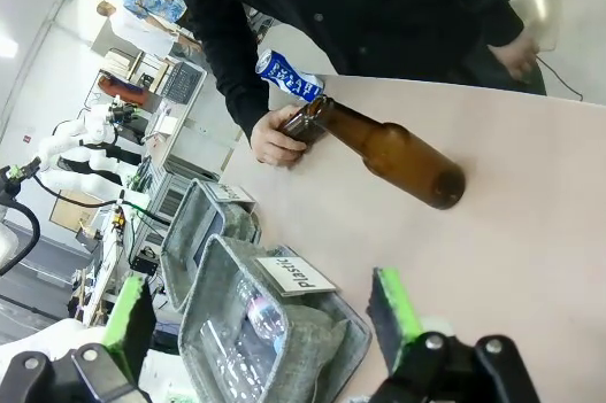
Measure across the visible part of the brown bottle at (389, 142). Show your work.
Physical size ≈ 5.1 cm
Edges: (371, 170), (400, 126)
Size in pixels = √((400 - 371)² + (170 - 126)²) = 53 px
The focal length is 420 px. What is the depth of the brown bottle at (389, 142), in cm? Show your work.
Distance = focal length × physical size / size in pixels = 420 × 5.1 / 53 = 40.4 cm
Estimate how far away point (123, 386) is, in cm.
8.5
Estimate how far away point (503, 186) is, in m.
0.361
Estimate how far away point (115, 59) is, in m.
5.479
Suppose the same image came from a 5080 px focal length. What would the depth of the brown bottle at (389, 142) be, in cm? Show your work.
Distance = focal length × physical size / size in pixels = 5080 × 5.1 / 53 = 488.8 cm
